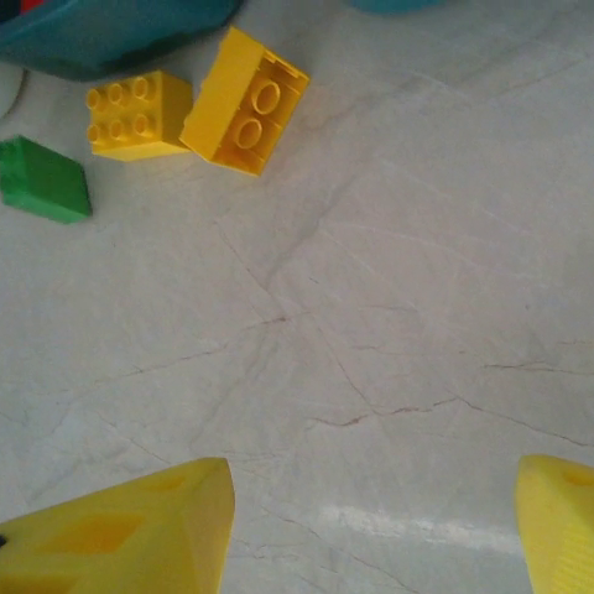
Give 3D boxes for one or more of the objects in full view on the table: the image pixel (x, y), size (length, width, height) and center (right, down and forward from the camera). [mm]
- yellow toy block: [249, 94]; [46, 20, 32]; [-19, -76, 202] mm

